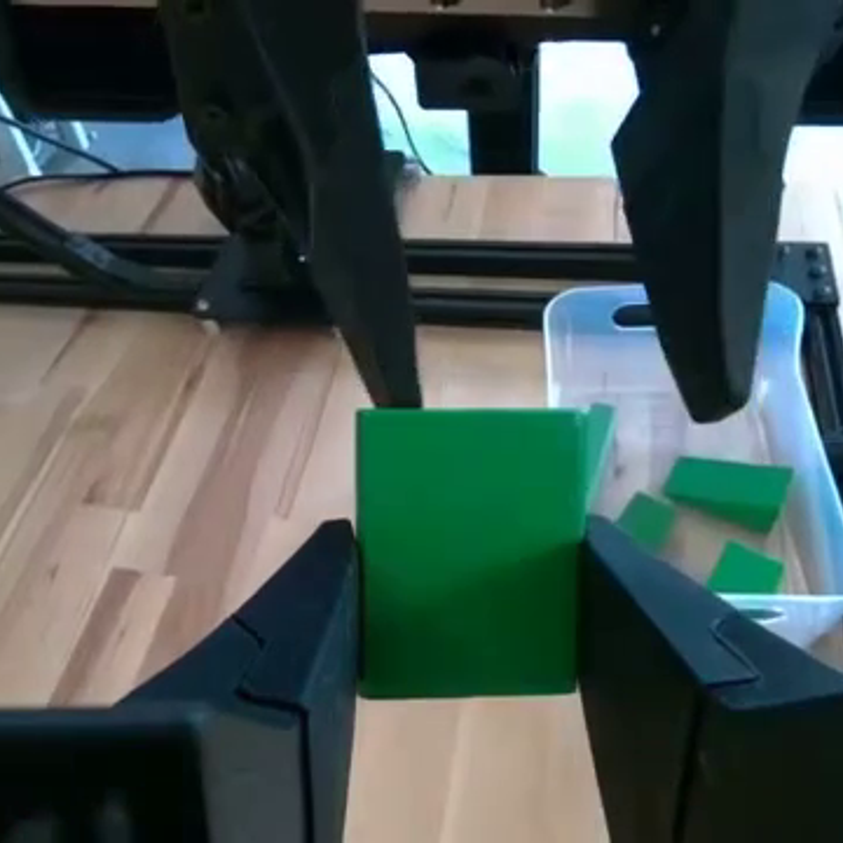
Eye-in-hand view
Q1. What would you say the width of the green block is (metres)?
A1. roughly 0.027 meters

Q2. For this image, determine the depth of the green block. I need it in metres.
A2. roughly 0.097 meters

